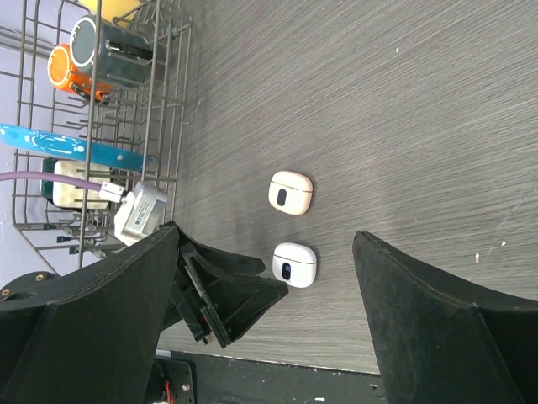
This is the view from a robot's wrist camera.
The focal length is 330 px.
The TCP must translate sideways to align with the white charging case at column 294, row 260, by 2.8 cm to the right.
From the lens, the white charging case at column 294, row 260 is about 34.5 cm away.
